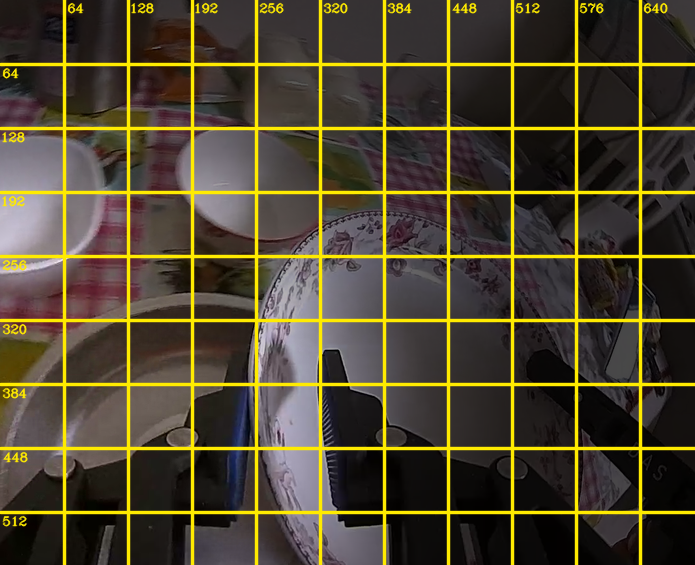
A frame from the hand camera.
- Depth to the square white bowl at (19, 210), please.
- 22.4 centimeters.
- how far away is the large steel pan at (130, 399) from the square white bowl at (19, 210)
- 17.8 centimeters.
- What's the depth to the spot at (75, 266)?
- 20.3 centimeters.
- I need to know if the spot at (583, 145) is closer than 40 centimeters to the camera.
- No.
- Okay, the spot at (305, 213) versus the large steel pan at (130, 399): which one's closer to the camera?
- The large steel pan at (130, 399).
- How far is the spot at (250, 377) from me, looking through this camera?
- 10.2 centimeters.
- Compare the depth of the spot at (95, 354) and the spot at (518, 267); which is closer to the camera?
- The spot at (95, 354).
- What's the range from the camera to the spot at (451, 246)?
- 20.3 centimeters.
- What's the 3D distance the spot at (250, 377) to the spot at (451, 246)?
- 13.6 centimeters.
